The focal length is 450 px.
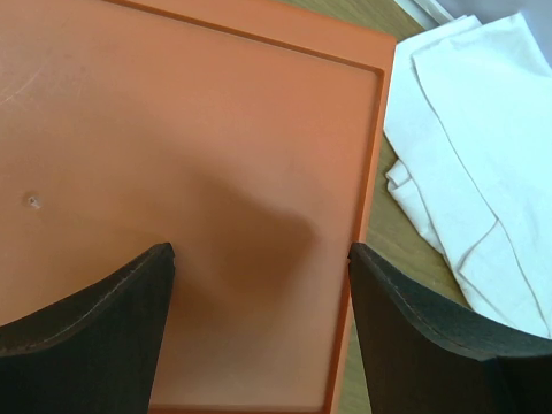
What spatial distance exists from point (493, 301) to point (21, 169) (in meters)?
0.343

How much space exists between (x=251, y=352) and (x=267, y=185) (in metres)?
0.061

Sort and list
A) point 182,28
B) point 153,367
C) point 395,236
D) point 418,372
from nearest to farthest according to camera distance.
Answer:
point 418,372, point 153,367, point 182,28, point 395,236

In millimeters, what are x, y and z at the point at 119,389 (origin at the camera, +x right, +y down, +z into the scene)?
(-34, 40, 99)

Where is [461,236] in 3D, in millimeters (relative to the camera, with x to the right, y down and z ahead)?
(142, 22, 345)

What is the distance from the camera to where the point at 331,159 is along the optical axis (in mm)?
167

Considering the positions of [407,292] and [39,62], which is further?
[39,62]

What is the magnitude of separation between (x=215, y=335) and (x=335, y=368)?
1.94 inches

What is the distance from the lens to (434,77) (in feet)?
1.105

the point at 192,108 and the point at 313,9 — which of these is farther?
the point at 313,9

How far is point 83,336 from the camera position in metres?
0.081

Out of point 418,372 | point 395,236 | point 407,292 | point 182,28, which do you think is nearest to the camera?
point 418,372

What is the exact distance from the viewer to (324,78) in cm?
16.4

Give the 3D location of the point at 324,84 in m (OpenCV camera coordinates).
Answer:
(0.018, -0.045, 0.164)

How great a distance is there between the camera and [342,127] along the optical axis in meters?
0.167

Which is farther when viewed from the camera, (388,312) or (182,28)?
(182,28)

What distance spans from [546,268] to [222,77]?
332 millimetres

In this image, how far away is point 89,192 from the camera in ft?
0.475

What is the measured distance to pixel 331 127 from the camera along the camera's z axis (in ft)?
0.544

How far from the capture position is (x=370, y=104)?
0.170 meters

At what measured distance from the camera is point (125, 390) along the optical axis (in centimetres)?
10.3

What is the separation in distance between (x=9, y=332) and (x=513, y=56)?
1.216ft

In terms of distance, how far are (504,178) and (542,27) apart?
0.114m
